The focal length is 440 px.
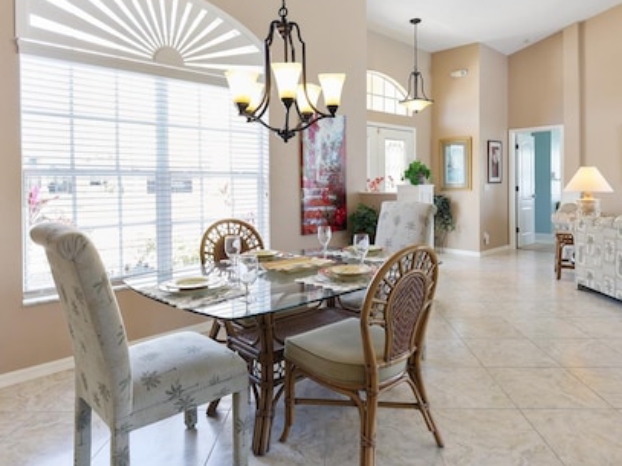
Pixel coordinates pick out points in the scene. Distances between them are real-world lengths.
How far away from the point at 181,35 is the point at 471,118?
515 centimetres

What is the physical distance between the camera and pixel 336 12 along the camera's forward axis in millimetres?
4451

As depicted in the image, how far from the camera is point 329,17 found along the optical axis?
4.37 m

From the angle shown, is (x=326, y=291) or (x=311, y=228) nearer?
(x=326, y=291)

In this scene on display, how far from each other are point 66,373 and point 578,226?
193 inches

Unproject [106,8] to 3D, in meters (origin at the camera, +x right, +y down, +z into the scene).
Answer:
(-1.39, -1.54, 3.00)

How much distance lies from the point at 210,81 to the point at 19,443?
2672mm

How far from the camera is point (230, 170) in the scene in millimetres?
3812

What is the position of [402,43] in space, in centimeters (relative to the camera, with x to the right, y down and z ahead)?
(151, -311, 701)

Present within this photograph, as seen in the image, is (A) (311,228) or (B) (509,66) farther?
(B) (509,66)

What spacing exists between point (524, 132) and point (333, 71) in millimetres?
4635

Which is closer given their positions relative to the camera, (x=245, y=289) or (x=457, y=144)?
(x=245, y=289)

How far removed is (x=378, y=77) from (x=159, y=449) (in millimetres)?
6019

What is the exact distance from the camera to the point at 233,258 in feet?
7.12

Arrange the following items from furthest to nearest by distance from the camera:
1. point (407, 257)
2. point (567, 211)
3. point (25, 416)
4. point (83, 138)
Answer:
point (567, 211) → point (83, 138) → point (25, 416) → point (407, 257)

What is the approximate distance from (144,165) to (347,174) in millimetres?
2152

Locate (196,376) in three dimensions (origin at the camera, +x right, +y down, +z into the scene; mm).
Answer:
(-446, 559, 1794)

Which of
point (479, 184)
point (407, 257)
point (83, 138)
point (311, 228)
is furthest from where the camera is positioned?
point (479, 184)

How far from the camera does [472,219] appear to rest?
7124 mm

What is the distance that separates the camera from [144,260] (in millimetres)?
3363

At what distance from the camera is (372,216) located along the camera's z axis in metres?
4.68

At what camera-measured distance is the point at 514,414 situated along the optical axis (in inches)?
91.3

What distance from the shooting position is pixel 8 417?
2439mm
